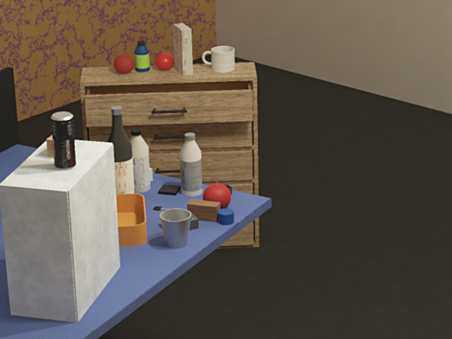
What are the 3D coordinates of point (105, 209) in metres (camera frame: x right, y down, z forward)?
(-0.304, 0.101, 3.444)

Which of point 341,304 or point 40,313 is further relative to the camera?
point 341,304

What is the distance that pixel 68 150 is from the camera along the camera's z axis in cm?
328.6

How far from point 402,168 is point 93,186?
9.317ft

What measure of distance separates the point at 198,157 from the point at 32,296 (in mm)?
830

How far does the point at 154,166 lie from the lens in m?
5.113

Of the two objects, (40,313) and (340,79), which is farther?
(340,79)

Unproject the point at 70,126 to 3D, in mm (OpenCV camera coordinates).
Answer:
(-373, -104, 3268)

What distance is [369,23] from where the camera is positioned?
266.14 inches

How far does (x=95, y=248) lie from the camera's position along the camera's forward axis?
3.397m

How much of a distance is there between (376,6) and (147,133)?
2045mm

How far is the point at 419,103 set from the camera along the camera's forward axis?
6697mm

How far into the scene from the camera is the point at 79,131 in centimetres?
646.7

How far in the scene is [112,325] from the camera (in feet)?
10.988

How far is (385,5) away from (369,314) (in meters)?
2.322

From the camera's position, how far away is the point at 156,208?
3.922 m

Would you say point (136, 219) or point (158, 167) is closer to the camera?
point (136, 219)

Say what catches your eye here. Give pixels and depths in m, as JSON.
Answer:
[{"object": "tile", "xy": [169, 189], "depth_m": 4.033}]
